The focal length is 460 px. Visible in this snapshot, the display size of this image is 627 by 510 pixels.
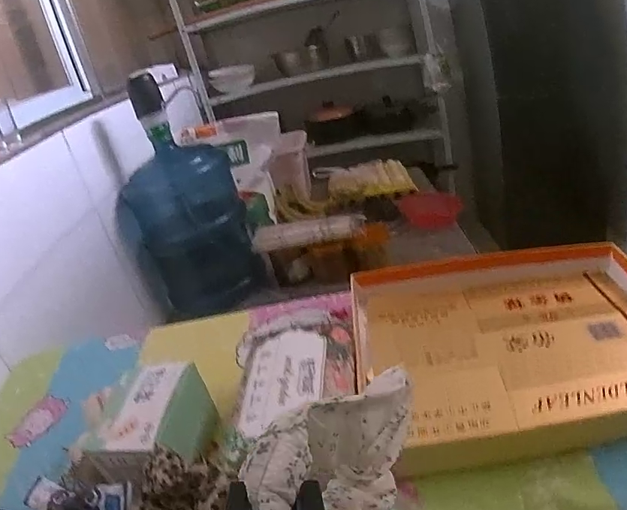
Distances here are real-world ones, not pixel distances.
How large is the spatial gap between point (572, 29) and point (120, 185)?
71.35 inches

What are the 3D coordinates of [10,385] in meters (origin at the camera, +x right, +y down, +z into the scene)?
(-0.406, 0.154, 0.504)

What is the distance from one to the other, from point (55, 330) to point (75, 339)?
5.8cm

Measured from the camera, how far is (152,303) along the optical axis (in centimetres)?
109.9

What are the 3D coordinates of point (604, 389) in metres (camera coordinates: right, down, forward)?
(0.232, 0.089, 0.299)

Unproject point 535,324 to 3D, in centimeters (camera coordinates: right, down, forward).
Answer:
(20.4, 5.3, 38.5)

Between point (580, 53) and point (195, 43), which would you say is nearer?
point (580, 53)

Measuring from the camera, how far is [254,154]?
1405 millimetres

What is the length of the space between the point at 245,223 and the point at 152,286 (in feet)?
0.927

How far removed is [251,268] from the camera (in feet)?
3.773

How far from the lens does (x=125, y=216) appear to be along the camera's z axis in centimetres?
104.6

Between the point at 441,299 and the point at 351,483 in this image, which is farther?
the point at 441,299

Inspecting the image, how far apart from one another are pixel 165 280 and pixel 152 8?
1.631 meters

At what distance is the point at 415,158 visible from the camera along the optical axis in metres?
2.190

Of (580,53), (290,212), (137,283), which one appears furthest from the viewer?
(580,53)

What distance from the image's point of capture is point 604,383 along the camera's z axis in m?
0.304

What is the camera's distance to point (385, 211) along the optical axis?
1411mm

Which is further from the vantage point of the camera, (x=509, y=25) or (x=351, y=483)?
(x=509, y=25)

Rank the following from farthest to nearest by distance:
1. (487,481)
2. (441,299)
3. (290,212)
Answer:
(290,212), (441,299), (487,481)

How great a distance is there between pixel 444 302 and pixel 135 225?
2.869 feet

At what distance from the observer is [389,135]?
6.702ft

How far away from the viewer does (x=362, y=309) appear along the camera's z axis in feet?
1.504

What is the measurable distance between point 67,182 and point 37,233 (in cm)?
16.7
